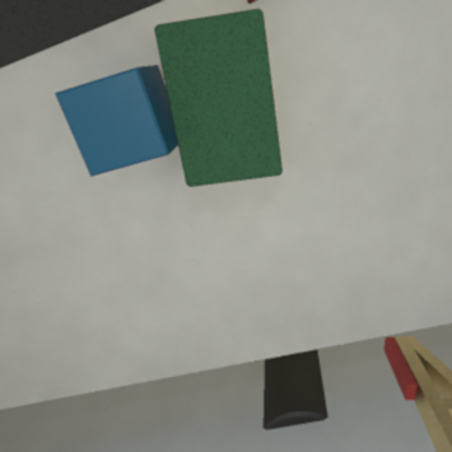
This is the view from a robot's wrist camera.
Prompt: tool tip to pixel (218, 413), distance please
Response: about 15.4 inches

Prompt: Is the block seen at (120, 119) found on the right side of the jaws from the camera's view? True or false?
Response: false

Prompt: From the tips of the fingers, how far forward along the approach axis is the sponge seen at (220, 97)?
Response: about 8.8 inches

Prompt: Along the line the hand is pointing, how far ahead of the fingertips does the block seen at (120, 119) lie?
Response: about 7.8 inches

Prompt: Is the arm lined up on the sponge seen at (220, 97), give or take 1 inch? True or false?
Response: false

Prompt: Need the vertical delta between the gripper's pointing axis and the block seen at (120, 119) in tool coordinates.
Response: 1.3 inches up

